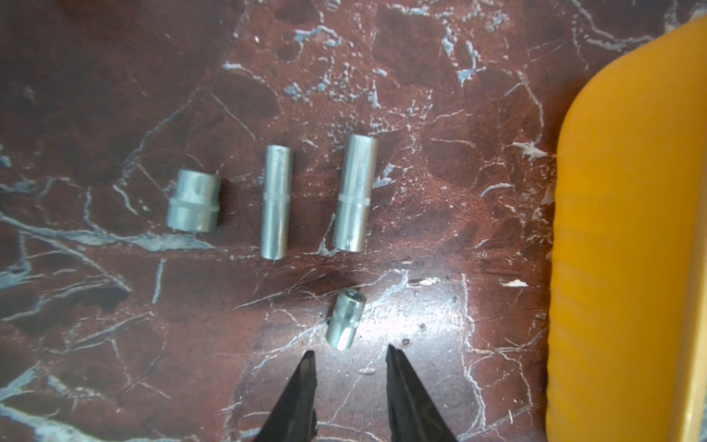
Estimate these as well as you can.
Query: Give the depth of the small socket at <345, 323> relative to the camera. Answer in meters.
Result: 0.117 m
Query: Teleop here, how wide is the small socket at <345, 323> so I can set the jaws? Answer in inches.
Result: 0.5 in
